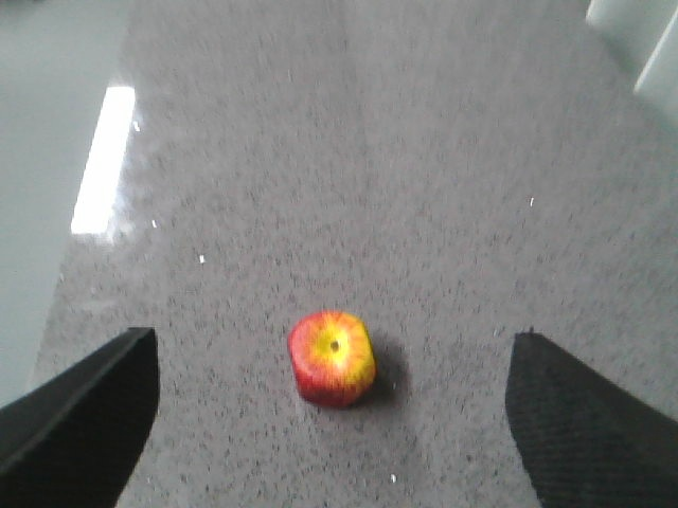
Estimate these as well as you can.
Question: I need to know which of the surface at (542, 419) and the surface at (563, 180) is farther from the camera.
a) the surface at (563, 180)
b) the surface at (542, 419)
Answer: a) the surface at (563, 180)

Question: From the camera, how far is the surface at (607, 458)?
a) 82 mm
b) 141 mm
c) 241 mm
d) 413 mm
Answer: a) 82 mm

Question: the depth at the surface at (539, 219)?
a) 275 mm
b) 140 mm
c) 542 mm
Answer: c) 542 mm

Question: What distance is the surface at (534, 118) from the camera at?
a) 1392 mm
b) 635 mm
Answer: b) 635 mm

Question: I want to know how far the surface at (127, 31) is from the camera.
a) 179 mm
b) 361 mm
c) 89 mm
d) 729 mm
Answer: d) 729 mm

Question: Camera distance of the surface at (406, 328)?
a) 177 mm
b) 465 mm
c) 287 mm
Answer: b) 465 mm

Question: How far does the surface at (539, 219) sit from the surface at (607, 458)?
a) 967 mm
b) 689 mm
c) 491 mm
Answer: c) 491 mm

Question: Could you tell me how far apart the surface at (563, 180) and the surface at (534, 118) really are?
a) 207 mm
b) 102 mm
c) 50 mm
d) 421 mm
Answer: b) 102 mm

